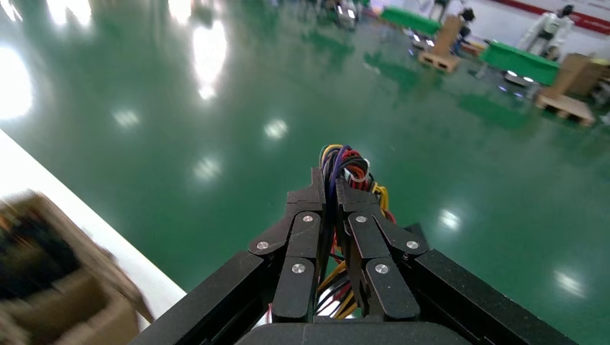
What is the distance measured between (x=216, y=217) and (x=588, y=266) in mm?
2440

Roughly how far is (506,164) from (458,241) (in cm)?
144.3

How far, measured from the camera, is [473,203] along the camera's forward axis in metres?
2.375

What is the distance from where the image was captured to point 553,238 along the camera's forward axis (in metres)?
2.230

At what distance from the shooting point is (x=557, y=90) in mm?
4714

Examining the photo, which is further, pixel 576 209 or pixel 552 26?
pixel 552 26

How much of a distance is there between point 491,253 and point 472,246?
129 millimetres

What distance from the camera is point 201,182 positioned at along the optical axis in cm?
204.8

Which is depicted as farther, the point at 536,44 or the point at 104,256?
the point at 536,44

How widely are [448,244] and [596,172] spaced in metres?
2.513

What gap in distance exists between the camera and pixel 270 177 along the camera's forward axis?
7.295 feet

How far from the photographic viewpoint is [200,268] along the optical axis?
1577 mm

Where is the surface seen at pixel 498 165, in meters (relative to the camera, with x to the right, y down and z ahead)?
(1.795, -0.096, 2.919)

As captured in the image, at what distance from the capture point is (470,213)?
226.1 centimetres

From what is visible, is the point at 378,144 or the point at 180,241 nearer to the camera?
the point at 180,241

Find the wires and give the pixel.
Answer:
(347, 159)

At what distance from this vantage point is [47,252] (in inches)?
16.47

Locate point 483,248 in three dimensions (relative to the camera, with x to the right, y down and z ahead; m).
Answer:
(1.131, 0.466, 2.004)
